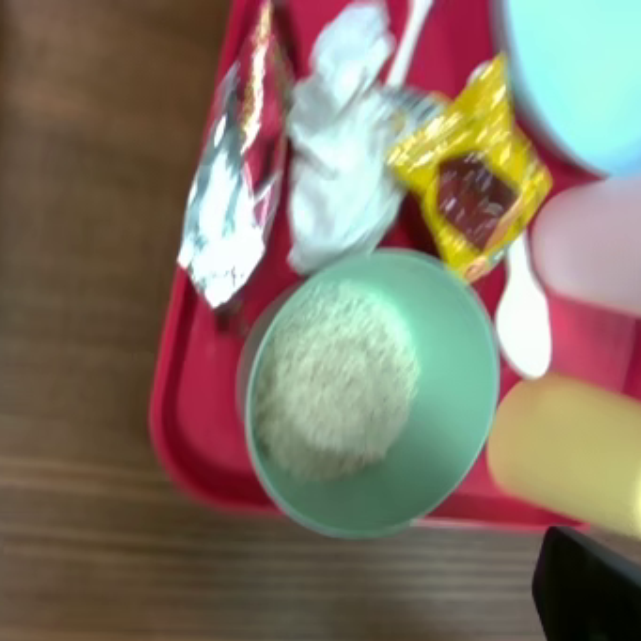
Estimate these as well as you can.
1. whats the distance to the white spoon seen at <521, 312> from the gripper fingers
Around 27.0 cm
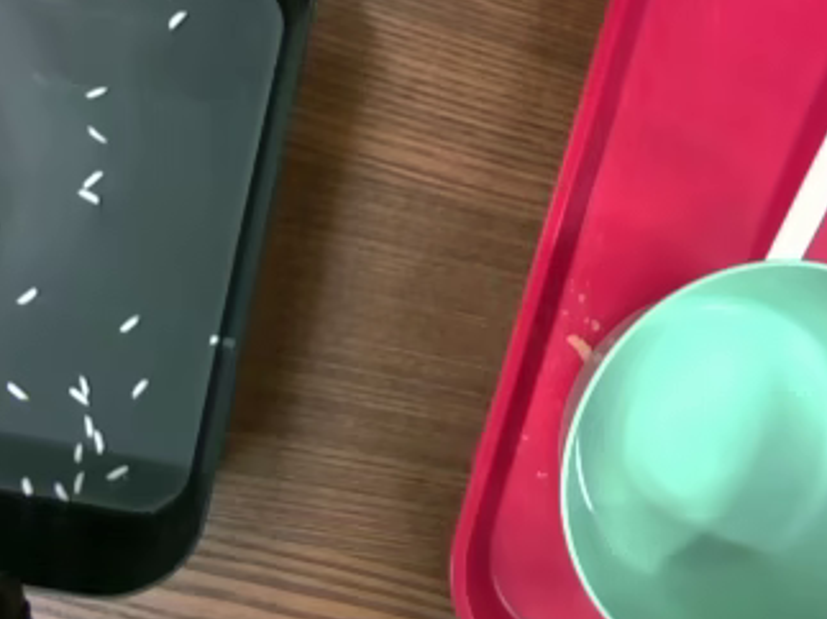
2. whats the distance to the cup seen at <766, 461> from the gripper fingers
Around 20.7 cm
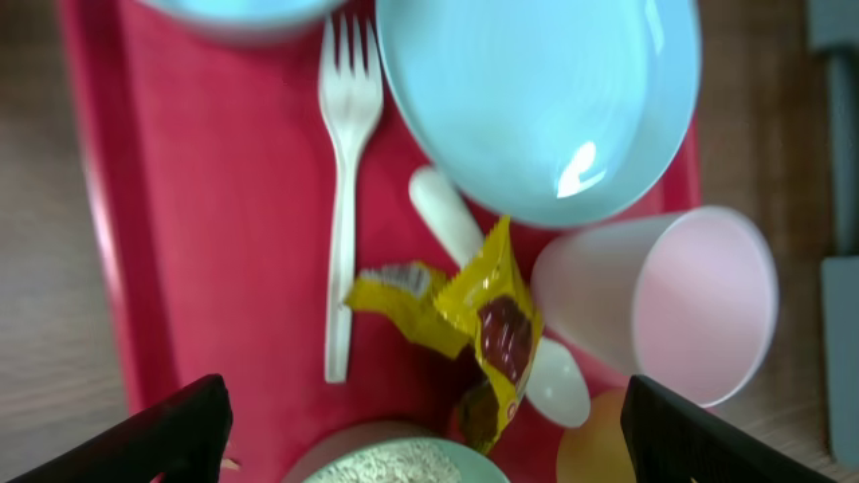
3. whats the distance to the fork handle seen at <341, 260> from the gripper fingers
Around 11.0 cm
